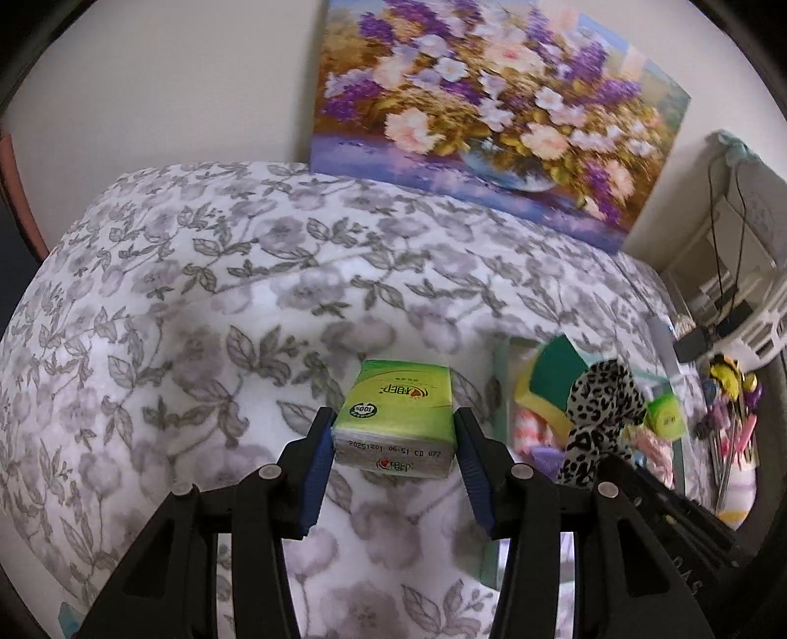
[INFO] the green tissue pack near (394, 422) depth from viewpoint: 0.105 metres
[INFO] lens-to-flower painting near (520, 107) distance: 0.310 metres
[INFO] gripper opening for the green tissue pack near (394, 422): 0.043 metres
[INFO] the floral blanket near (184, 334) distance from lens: 0.249 metres
